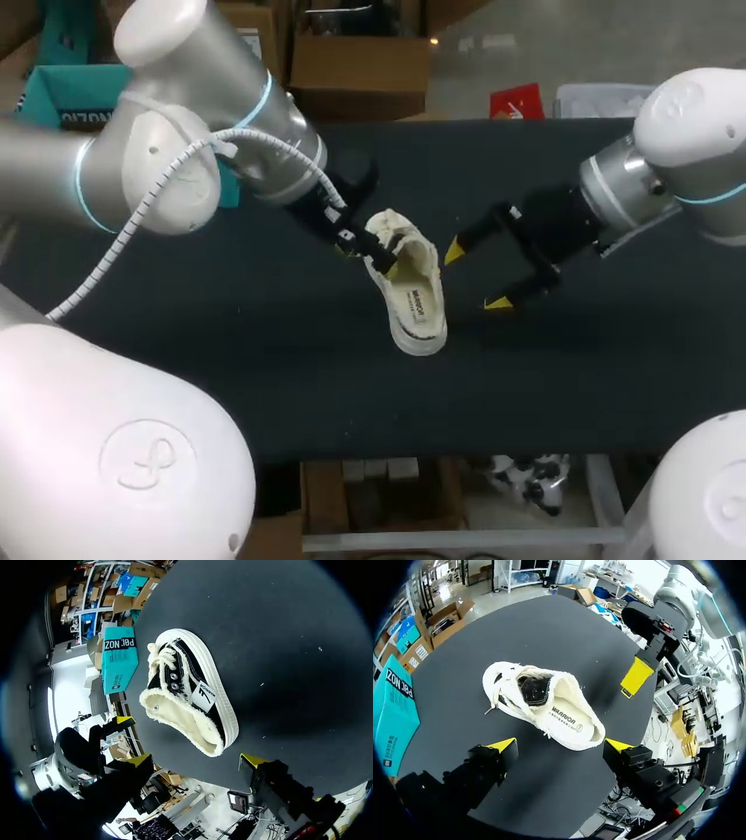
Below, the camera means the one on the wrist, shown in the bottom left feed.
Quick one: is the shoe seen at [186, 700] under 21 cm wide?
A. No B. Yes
B
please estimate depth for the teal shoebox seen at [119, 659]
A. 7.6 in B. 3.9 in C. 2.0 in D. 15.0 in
D
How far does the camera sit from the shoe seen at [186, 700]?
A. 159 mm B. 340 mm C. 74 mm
A
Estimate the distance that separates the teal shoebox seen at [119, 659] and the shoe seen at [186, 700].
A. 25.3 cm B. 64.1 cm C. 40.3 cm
C
